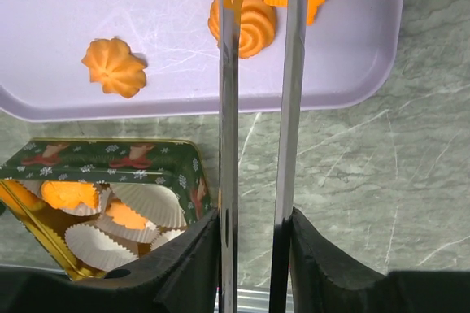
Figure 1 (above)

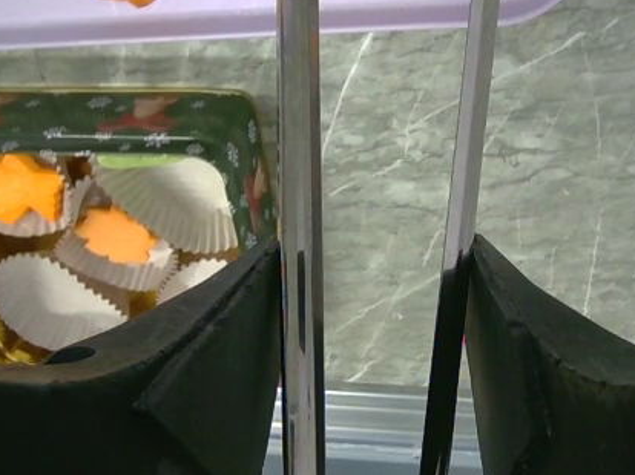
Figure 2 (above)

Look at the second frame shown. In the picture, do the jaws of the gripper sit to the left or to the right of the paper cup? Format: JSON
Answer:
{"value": "right"}
